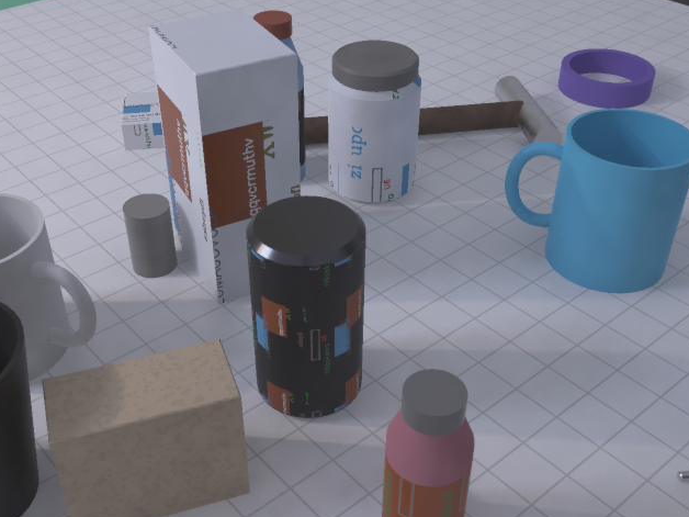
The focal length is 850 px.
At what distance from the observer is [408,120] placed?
26.24 inches

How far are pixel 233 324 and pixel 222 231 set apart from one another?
66mm

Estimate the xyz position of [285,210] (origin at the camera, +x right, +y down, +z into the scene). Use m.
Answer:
(-0.033, -0.027, 0.477)

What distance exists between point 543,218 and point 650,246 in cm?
8.1

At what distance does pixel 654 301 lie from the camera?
608mm

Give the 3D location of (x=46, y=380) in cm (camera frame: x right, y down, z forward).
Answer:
(-15.2, 6.2, 43.1)

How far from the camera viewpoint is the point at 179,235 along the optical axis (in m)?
0.647

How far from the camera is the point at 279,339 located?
1.565 ft

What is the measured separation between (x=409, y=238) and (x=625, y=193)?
170 mm

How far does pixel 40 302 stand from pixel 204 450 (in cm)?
15.9

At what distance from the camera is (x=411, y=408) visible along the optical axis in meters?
0.386

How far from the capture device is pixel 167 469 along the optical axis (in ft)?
1.430

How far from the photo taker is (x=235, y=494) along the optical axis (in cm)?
46.6

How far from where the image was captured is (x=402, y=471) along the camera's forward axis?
40.3cm

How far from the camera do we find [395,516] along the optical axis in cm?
42.5

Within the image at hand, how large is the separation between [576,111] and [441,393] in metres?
0.529

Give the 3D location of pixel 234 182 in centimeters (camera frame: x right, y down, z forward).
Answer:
(-7.1, -4.9, 55.0)
